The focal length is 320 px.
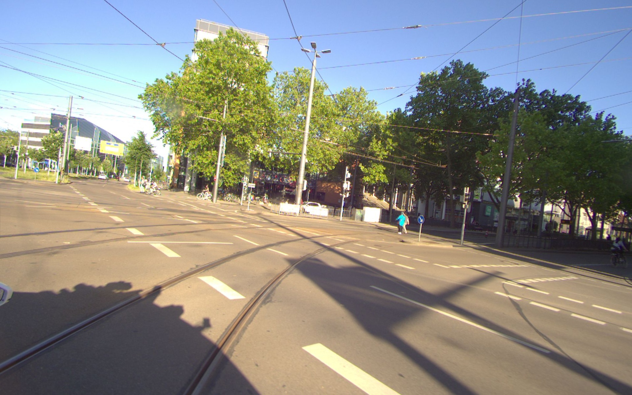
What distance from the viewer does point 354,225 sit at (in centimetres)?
2727

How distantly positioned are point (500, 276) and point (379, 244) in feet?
17.3

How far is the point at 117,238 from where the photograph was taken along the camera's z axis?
8.06 metres

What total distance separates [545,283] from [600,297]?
4.25ft

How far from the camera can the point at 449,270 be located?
9.85m

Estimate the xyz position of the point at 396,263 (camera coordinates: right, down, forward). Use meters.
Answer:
(2.44, 1.67, 9.96)

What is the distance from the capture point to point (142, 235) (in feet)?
29.9

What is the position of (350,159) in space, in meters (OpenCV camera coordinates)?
(5.31, -7.26, 52.12)

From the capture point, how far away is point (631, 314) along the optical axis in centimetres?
733

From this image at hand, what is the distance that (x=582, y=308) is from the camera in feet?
23.5

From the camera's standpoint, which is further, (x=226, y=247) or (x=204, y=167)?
(x=204, y=167)

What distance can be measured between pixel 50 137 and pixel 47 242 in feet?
165

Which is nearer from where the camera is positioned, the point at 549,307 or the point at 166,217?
the point at 549,307

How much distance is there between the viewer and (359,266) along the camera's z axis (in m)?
8.39

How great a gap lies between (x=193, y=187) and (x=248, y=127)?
27573 mm

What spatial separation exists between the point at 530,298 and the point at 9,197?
20415mm

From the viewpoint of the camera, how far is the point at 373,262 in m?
9.36

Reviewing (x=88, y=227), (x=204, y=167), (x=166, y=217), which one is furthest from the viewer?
(x=204, y=167)

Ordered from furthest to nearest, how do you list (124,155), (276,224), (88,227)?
1. (124,155)
2. (276,224)
3. (88,227)

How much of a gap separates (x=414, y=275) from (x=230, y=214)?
16.4 metres

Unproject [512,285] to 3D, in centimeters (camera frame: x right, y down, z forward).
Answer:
(529, 207, 882)

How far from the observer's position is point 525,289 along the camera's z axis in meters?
8.56

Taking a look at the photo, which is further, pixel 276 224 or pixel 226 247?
pixel 276 224
